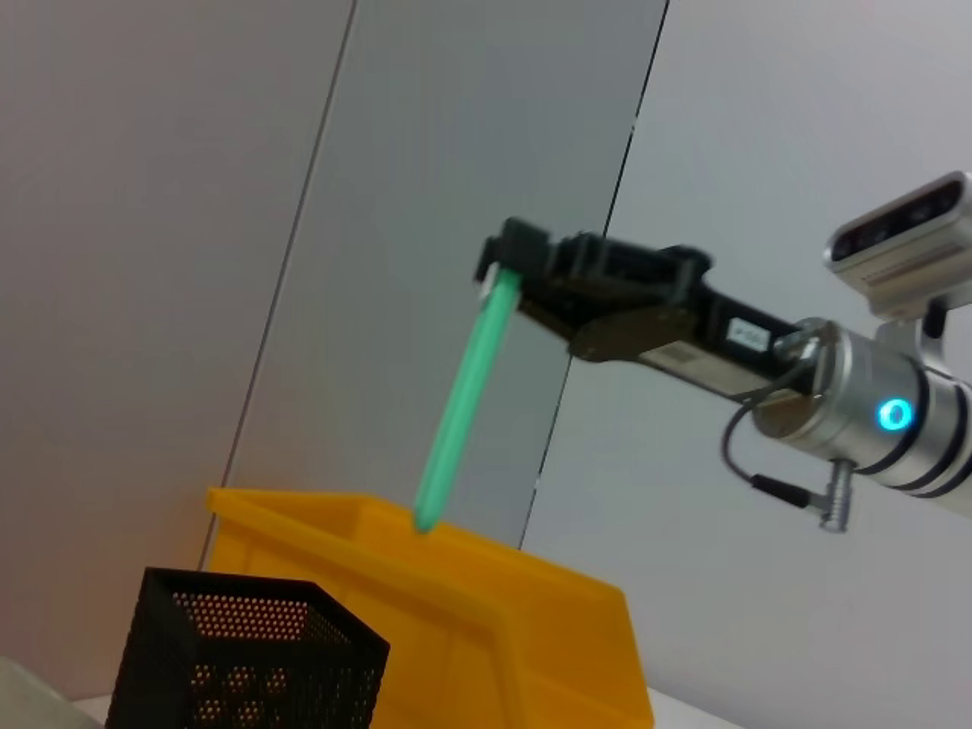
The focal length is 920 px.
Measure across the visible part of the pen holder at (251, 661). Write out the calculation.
Physical size ≈ 9.8 cm
Edges: (125, 648), (389, 648)
Apparent size = 389 − 125 = 264 px
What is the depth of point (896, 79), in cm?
77.4
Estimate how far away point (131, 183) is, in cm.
43.5
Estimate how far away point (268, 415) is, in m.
0.543
